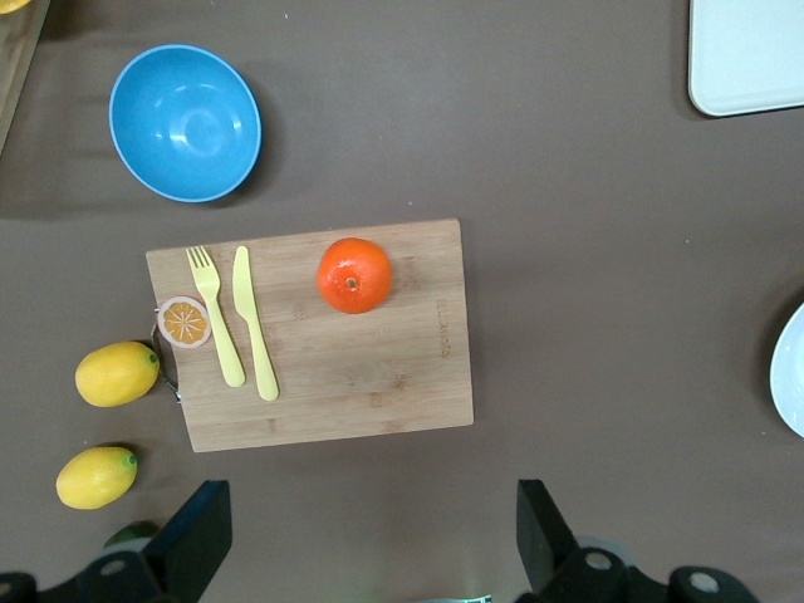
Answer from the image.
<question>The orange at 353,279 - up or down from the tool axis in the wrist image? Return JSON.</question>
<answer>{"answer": "up"}</answer>
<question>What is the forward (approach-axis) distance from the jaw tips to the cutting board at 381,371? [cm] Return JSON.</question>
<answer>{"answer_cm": 37.8}</answer>
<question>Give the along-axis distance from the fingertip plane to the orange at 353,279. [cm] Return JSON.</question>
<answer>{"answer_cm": 30.2}</answer>
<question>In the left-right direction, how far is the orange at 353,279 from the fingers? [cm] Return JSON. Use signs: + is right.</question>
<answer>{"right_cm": -4.0}</answer>
